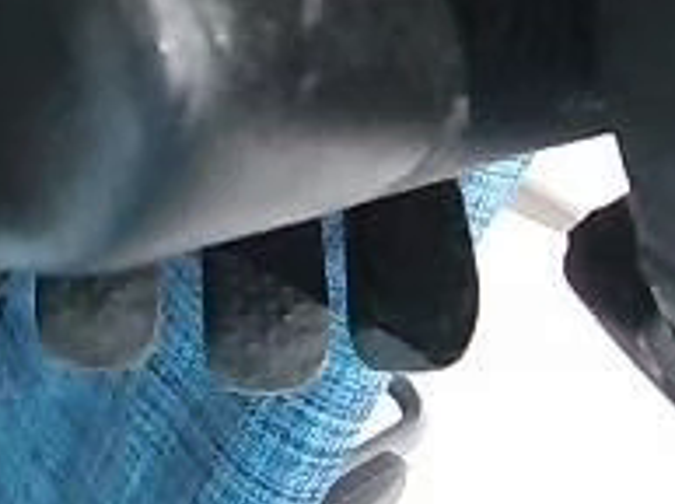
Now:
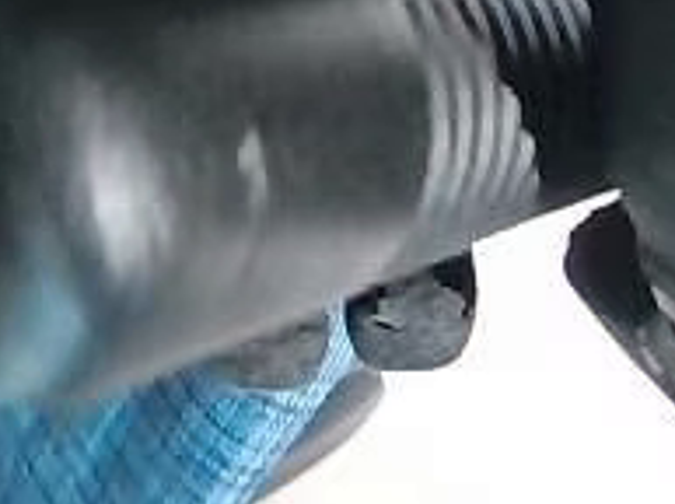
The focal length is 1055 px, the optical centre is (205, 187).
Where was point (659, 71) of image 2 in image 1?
on the gripper
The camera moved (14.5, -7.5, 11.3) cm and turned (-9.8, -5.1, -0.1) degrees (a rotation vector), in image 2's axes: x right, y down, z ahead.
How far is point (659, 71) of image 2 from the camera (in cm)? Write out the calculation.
Match in image 1: it moves with the camera, so can't triangulate
Depth: about 8.1 cm
